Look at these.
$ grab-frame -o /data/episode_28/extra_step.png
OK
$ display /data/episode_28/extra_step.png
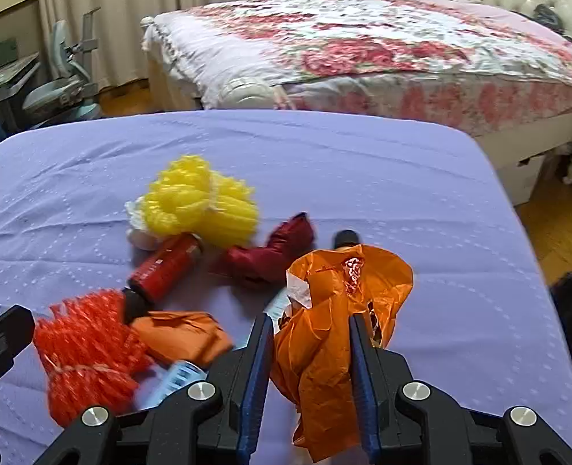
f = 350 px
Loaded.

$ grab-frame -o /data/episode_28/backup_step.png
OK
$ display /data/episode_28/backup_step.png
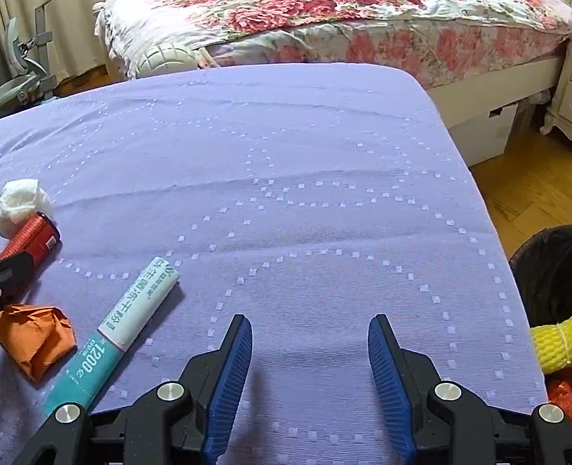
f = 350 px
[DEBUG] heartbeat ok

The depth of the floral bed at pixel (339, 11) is 57 cm.
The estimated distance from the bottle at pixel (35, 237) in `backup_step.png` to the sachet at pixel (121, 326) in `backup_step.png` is 9 cm.
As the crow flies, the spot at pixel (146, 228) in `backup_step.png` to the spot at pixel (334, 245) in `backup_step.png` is 11 cm.
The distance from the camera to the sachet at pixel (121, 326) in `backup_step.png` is 14 cm.
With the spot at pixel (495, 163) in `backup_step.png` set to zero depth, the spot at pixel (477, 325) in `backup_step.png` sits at -107 cm.
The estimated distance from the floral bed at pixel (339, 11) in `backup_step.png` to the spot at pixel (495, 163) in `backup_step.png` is 97 cm.
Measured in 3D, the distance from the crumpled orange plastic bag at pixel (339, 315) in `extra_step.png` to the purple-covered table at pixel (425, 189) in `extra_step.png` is 22 cm.
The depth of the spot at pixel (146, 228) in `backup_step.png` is 19 cm.
